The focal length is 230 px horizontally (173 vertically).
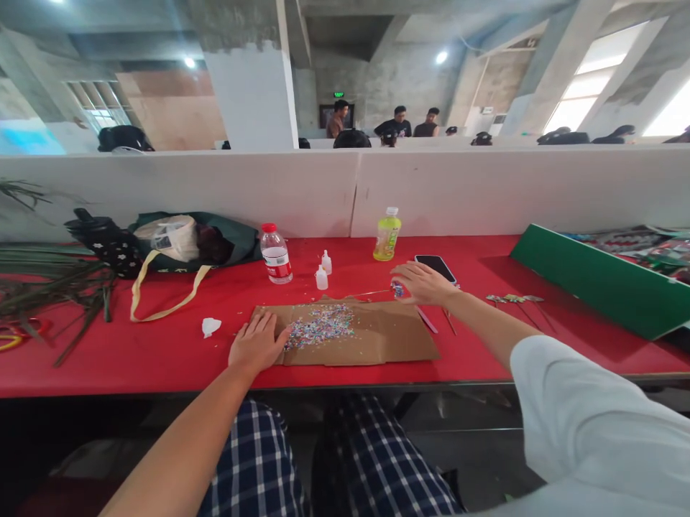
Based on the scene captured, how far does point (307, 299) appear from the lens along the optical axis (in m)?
0.57

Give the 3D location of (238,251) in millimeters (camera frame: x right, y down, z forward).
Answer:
(-307, -26, 636)

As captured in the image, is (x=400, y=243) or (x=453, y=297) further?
(x=400, y=243)

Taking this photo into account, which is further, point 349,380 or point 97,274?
point 97,274

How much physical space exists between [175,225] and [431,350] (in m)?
0.78

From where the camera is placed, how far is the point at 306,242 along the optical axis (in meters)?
0.87

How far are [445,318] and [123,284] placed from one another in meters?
0.87

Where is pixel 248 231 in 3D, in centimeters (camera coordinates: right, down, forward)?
(-30.2, -11.1, 69.7)

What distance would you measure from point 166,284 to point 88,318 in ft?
0.59

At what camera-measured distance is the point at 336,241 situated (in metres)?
0.90

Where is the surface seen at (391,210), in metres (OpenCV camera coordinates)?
(0.127, -0.177, 0.650)

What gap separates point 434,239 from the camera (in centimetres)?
90.9

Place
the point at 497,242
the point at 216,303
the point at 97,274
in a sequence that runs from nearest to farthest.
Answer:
the point at 216,303, the point at 97,274, the point at 497,242

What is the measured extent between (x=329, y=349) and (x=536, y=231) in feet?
2.36

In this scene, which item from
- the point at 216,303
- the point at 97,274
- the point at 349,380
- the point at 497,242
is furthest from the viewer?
the point at 497,242

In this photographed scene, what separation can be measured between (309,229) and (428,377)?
2.237 feet

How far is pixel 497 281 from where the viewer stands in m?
0.66

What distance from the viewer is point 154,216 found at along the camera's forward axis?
2.306ft

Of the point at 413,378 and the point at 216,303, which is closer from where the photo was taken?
the point at 413,378

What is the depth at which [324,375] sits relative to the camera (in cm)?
38.9

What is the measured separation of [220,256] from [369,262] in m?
0.47

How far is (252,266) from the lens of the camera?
0.71m

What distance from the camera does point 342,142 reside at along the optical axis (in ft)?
3.42
